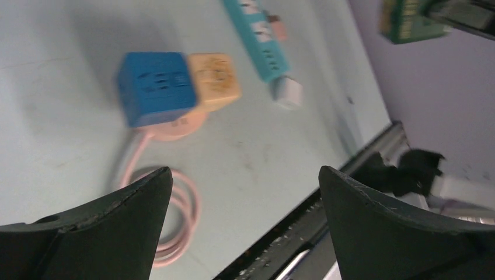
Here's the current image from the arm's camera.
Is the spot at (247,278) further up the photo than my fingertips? No
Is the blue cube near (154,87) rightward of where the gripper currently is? No
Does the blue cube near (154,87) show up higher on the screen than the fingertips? Yes
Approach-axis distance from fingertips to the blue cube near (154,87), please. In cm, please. 10.5 cm
